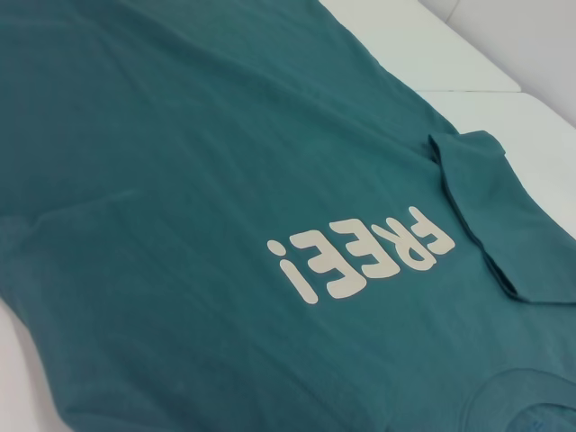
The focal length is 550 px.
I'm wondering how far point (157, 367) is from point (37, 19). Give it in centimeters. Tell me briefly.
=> Approximately 30.2 centimeters.
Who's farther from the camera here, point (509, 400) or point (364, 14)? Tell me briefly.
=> Point (364, 14) is further away.
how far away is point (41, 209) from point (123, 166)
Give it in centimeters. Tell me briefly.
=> Best guess: 6.4 centimeters.
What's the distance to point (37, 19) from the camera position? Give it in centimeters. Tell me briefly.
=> I'd say 41.4 centimeters.
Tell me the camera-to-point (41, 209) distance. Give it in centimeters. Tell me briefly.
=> It's about 28.3 centimeters away.
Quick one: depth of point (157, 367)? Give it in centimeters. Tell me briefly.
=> Its depth is about 24.4 centimeters.
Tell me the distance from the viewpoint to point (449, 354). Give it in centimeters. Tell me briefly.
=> Around 33.4 centimeters.
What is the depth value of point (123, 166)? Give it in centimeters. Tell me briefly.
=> 33.4 centimeters, roughly.
